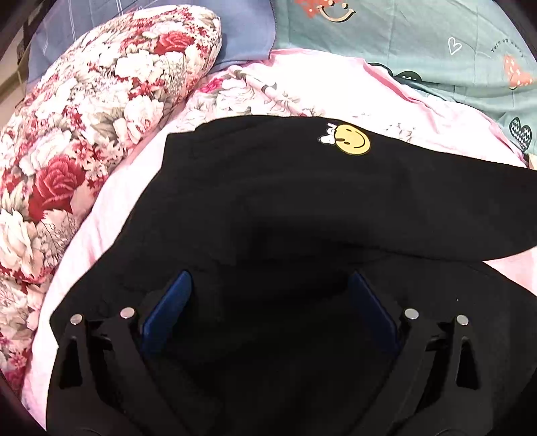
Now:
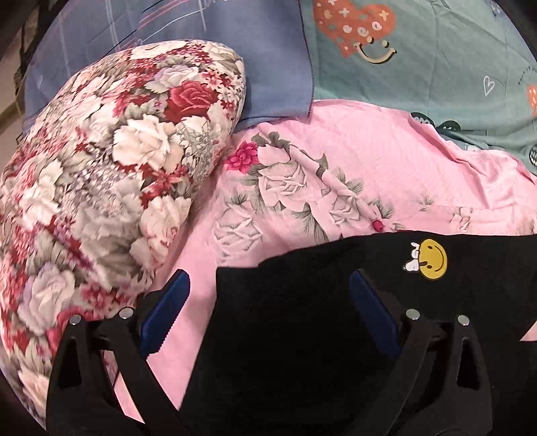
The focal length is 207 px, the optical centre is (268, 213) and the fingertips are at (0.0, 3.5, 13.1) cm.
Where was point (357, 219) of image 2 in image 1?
[288, 115]
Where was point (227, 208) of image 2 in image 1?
[189, 111]
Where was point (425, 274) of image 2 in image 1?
[341, 148]
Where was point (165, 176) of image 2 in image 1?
[148, 86]
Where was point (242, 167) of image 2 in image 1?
[208, 91]
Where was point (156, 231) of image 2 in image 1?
[134, 117]
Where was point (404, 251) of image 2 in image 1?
[320, 128]
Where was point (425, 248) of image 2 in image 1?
[342, 129]
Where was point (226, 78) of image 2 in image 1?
[203, 30]
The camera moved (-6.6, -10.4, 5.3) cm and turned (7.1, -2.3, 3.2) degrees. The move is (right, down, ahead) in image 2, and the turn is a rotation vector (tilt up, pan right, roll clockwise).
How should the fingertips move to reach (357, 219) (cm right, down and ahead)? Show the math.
Same point in image 1: (288, 115)
Lens distortion: too large to triangulate
Depth by eye ≈ 20.7 cm
Right of the camera ≈ 9.6 cm
Down from the camera ≈ 0.7 cm
Offset = (right, down, depth) − fingertips = (9.6, 0.7, 20.7) − (0.0, 3.5, 13.1) = (9.6, -2.8, 7.6) cm
Would closing now pinch that exact spot? no
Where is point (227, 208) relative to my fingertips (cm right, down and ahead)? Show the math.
Same point in image 1: (189, 111)
Lens distortion: too large to triangulate
Depth by eye ≈ 23.1 cm
Right of the camera = (x − centre x) × depth ÷ focal length = (227 − 268) × 23.1 ÷ 207 = -4.6 cm
Down from the camera = (y − centre y) × depth ÷ focal length = (208 − 213) × 23.1 ÷ 207 = -0.6 cm
Offset = (right, down, depth) − fingertips = (-4.6, -0.6, 23.1) − (0.0, 3.5, 13.1) = (-4.6, -4.1, 10.0) cm
Would closing now pinch that exact spot? no
